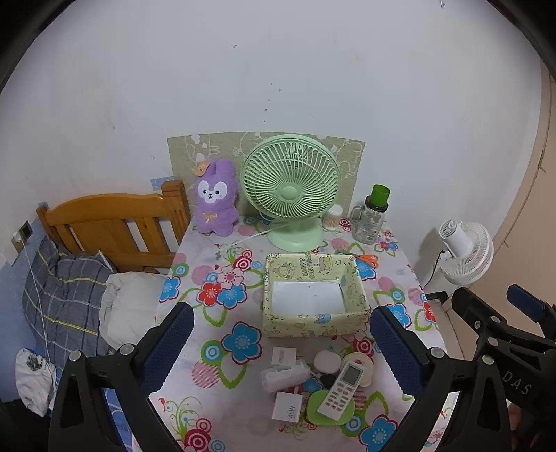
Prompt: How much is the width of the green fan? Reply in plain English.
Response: For the green fan, the width is 212 millimetres.

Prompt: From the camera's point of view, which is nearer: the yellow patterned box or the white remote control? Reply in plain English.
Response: Weighing the yellow patterned box against the white remote control for camera distance, the nearer is the white remote control.

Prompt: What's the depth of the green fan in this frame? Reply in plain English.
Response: Seen from the camera, the green fan lies at a depth of 402 millimetres.

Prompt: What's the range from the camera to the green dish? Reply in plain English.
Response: The camera is separated from the green dish by 316 millimetres.

